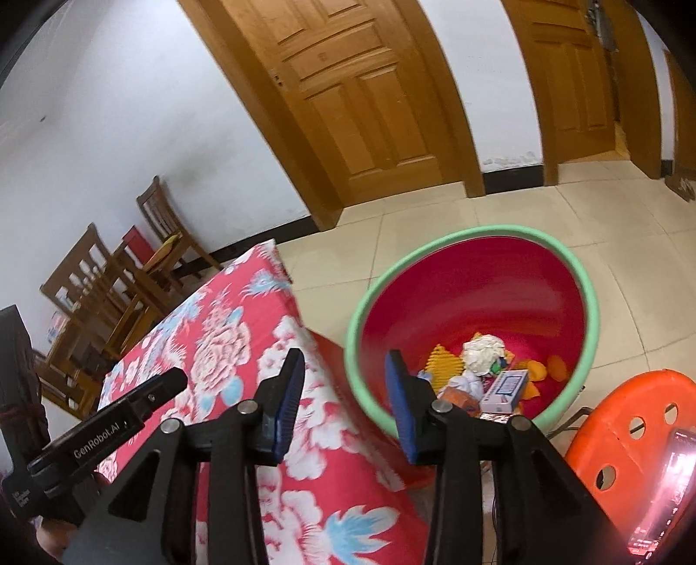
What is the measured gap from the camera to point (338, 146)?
4.558ft

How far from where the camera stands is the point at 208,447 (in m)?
0.062

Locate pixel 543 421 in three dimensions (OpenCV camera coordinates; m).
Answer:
(0.138, 0.093, 0.131)

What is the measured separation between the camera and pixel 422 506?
8.62 inches

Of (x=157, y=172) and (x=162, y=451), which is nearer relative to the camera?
(x=162, y=451)

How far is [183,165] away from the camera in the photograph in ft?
4.599

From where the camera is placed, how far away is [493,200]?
44.48 inches

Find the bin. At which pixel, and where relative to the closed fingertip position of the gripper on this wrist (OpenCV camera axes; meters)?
(473, 321), offset (0.203, 0.017, 0.261)

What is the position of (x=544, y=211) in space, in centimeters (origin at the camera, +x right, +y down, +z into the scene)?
(90.0, -34.7, 92.9)

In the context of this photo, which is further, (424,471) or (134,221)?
(134,221)

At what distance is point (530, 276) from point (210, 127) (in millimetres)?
1637

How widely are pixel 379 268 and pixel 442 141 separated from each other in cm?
80.2

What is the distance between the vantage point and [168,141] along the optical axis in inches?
50.04

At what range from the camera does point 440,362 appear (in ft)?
1.311

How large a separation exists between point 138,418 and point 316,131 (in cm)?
157.5

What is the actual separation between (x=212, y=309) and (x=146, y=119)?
5.835 feet

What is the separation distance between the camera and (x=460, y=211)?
118.1 cm

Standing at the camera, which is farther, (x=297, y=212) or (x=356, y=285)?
(x=297, y=212)
